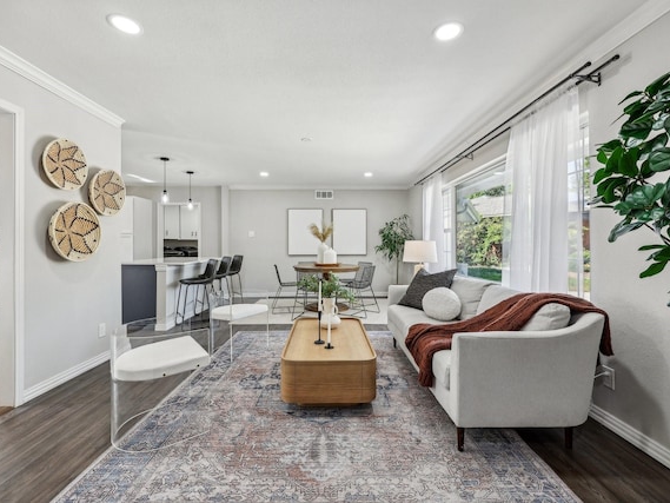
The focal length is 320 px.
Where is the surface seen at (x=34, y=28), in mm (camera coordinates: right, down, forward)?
(-1858, -1377, 1959)

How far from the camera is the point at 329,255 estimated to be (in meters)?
4.85

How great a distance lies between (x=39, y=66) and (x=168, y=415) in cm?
274

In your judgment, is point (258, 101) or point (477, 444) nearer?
point (477, 444)

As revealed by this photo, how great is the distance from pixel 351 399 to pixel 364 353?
0.32 meters

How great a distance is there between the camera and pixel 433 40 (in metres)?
2.09

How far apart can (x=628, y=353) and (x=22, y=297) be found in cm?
409

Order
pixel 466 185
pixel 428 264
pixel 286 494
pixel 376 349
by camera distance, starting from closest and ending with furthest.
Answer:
1. pixel 286 494
2. pixel 376 349
3. pixel 466 185
4. pixel 428 264

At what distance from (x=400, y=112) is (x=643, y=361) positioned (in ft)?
8.79

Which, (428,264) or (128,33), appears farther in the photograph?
(428,264)

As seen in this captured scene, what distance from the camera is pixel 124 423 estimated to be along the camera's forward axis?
2.09m

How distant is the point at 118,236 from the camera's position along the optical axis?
3.34m

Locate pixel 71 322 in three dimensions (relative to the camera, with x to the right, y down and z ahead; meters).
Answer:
(-2.32, 0.62, 2.79)

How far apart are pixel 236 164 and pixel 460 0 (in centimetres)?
418

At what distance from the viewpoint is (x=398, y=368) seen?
3.02 metres

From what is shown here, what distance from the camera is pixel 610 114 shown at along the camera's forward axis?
2025mm

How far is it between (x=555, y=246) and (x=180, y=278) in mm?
4517

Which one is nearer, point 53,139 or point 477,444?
point 477,444

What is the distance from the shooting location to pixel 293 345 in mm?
2528

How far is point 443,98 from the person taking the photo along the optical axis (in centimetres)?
291

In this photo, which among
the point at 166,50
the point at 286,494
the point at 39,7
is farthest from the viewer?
the point at 166,50

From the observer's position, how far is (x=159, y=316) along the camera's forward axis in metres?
4.24

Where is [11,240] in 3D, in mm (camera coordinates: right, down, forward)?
(-2369, -78, 2315)
